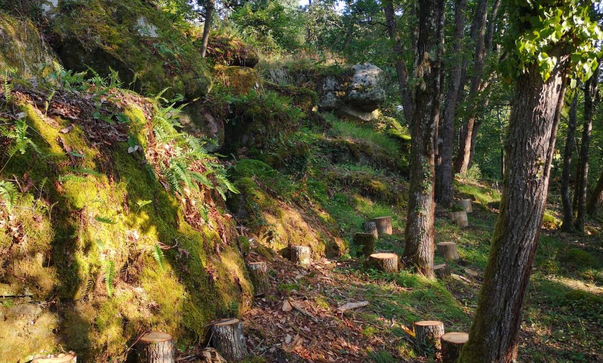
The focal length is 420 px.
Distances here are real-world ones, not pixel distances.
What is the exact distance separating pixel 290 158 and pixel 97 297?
7.15 m

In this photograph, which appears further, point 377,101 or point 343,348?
point 377,101

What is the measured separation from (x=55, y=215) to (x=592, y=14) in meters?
12.1

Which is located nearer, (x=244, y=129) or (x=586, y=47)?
(x=586, y=47)

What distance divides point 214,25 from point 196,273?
31.7ft

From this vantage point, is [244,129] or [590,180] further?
[590,180]

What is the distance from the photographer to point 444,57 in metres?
7.79

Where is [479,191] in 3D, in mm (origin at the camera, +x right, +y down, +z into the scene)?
(6709, 391, 15963)

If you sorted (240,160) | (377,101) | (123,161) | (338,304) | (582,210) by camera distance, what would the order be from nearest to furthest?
(123,161) → (338,304) → (240,160) → (582,210) → (377,101)

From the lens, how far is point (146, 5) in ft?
30.1

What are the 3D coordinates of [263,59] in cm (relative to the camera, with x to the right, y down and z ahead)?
(-144, -466, 1600)

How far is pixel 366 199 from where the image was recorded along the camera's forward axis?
12.1 meters

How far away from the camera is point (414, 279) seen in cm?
732

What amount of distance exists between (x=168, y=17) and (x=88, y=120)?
22.1 feet

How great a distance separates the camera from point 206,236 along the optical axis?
5.22m

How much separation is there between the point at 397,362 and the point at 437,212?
8.56m

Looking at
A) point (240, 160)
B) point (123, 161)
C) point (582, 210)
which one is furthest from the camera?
point (582, 210)

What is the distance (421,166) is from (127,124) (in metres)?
4.96

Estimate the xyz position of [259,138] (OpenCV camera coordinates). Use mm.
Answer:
(-1047, -1051, 10344)

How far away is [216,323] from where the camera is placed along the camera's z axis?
4.50 m

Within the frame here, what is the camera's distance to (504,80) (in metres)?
4.47

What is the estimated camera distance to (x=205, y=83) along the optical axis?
29.7 feet

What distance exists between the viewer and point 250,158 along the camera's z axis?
33.3 ft
